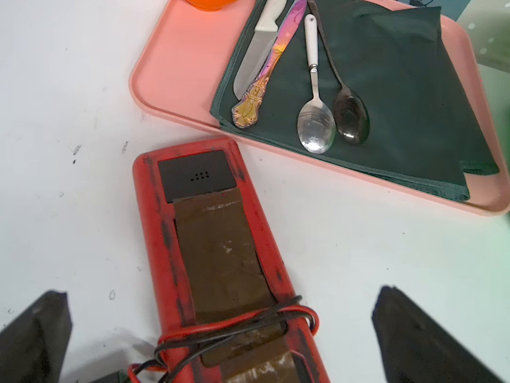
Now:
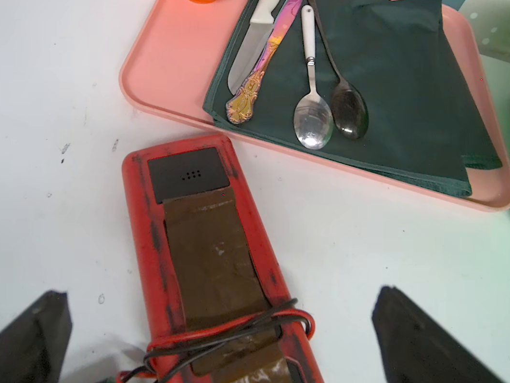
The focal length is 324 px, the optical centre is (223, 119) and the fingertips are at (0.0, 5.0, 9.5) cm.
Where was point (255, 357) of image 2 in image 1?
[262, 350]
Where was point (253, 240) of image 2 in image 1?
[259, 239]
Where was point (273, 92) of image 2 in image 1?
[277, 98]
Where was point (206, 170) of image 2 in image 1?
[214, 172]
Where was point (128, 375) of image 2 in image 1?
[139, 367]
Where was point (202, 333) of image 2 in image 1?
[211, 326]
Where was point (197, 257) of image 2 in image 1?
[206, 255]
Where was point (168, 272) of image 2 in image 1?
[178, 268]
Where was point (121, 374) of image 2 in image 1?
[133, 366]
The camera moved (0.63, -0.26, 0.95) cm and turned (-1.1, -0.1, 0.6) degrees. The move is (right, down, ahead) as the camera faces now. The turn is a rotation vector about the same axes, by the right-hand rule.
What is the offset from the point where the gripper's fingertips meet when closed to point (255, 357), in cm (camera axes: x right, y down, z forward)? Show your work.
In image 1: (262, 350)
Lens distortion: small
With the camera's turn undone = (262, 350) rotated by (1.1, 0.1, -0.6) degrees = (264, 340)
Shift in y = 340 - 357 = -17 px
Pixels from centre = 340 - 119 = 221 px
Depth = (focal length * move down - pixels from centre * move ahead) / shift = (324 * (-0.26) - 221 * 0.95) / (-17) = (-84.24 - 209.95) / (-17) = -294.19 / (-17) = 17.3 cm
Right of the camera ≈ 1.7 cm
Down from the camera ≈ 11.9 cm
From the fingertips = (right, down, depth) - fingertips = (1.7, 11.9, 17.3) - (0.0, 5.0, 9.5) = (1.7, 6.9, 7.8) cm
Between the fingers? no
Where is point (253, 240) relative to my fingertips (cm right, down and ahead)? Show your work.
In image 1: (259, 239)
Lens distortion: small
With the camera's turn undone = (259, 239) rotated by (1.1, 0.1, -0.6) degrees = (261, 232)
Shift in x = 261 - 253 = 8 px, too small to triangulate
Depth ≈ 21.4 cm
Right of the camera ≈ 2.0 cm
Down from the camera ≈ 7.5 cm
From the fingertips = (right, down, depth) - fingertips = (2.0, 7.5, 21.4) - (0.0, 5.0, 9.5) = (2.0, 2.5, 11.9) cm
Between the fingers? no
